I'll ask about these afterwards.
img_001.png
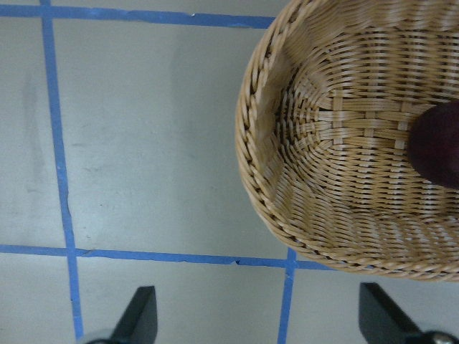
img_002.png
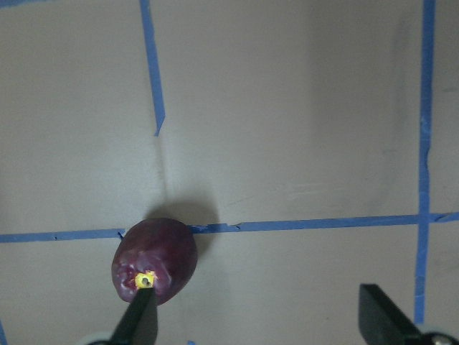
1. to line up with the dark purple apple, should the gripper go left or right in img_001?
Right
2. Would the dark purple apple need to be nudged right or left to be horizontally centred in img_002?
Right
